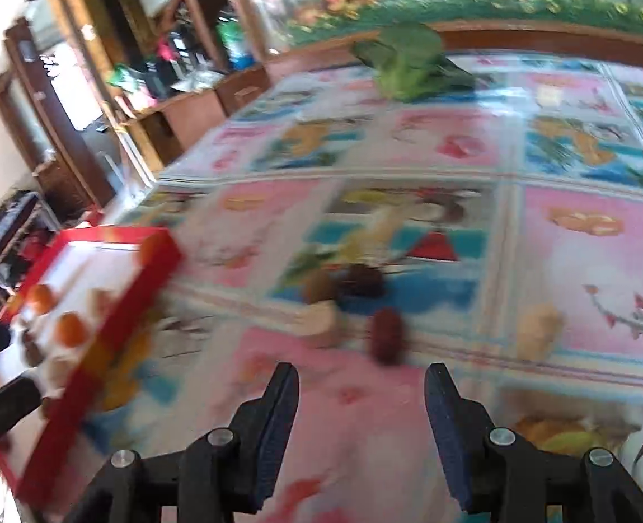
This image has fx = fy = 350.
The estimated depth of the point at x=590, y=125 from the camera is 24.5 cm.
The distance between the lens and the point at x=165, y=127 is 196.2 cm.
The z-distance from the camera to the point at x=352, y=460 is 12.8 cm.
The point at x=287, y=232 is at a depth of 26.1 cm.
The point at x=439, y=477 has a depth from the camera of 11.0 cm.
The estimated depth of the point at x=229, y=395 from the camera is 17.2 cm.
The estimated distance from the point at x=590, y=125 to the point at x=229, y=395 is 38.5 cm.
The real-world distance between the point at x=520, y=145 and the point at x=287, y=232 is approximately 21.0 cm.
